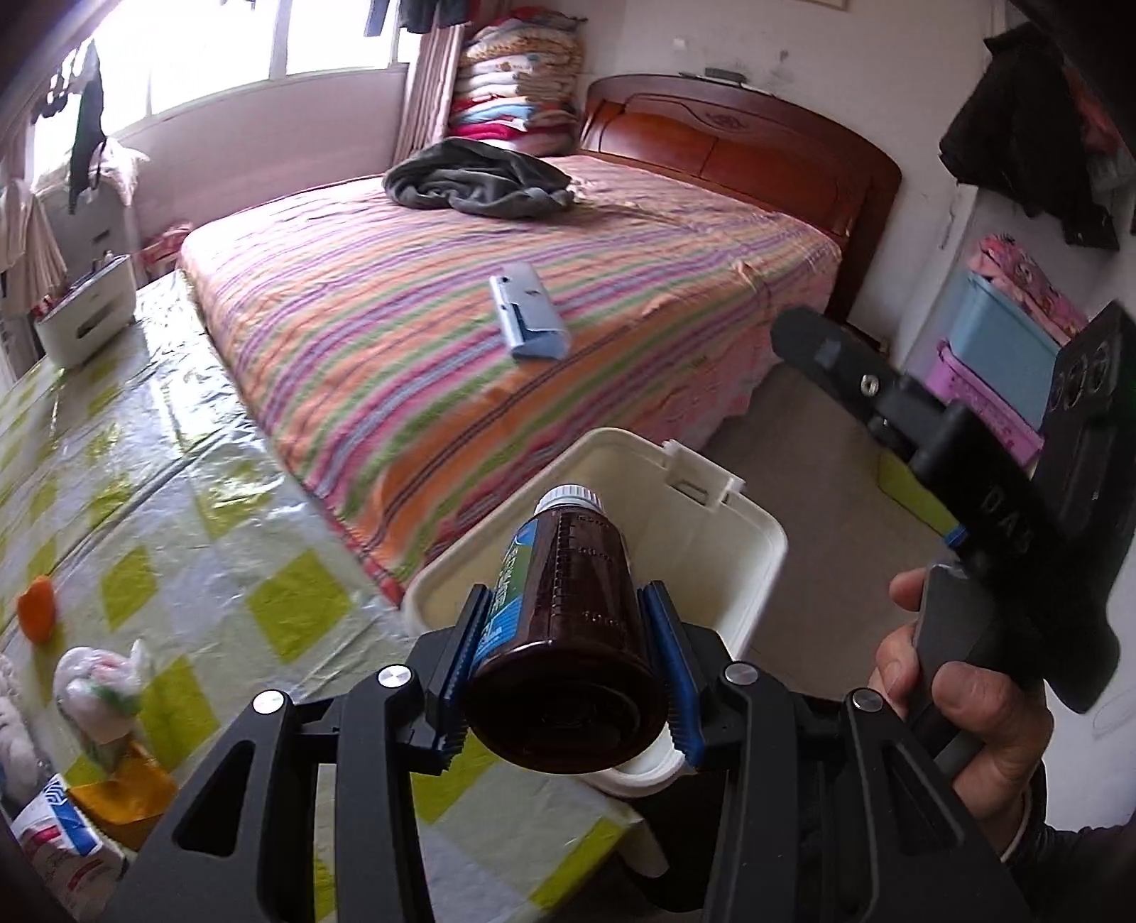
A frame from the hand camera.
### More than 3.1 inches wide: is that true of the blue-white flat box @ (530,317)?
No

### whats closer to the camera the brown plastic bottle @ (576,569) or the striped bed @ (427,341)
The brown plastic bottle

### For my depth test, please say which of the white bin @ (753,526) and the blue-white flat box @ (530,317) is the farther object.
The blue-white flat box

### In this picture, how far from the camera is the yellow-green checked cloth @ (214,498) in inches?
9.7 inches

